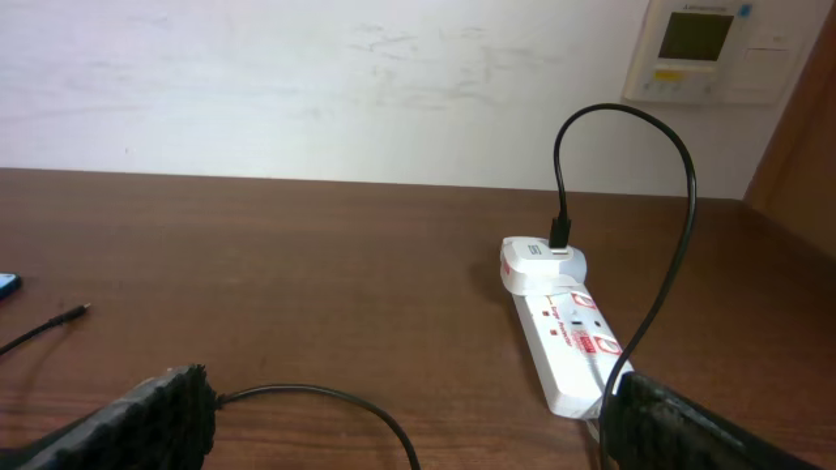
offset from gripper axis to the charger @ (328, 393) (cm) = 6.1 to the left; 15.3 down
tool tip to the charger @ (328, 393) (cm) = 22.3
